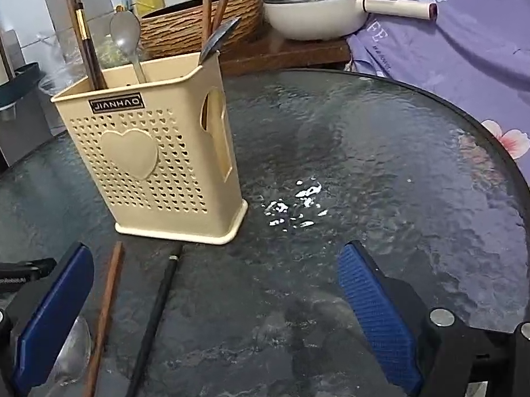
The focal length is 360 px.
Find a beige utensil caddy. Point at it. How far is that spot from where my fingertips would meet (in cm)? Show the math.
Where the fingertips would meet: at (216, 245), depth: about 12.9 cm
Beige utensil caddy: at (155, 146), depth: about 27.4 cm
Ahead = object depth - fingertip depth = 27.4 - 12.9 = 14.5 cm
Right of the fingertips: about -4.7 cm
Down from the fingertips: about -3.7 cm
Total distance = sqrt(ahead^2 + right^2 + down^2) = sqrt(14.5^2 + (-4.7)^2 + (-3.7)^2) = 15.7 cm
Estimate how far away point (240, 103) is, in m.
0.604
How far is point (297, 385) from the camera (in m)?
0.179
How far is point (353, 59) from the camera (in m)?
0.782
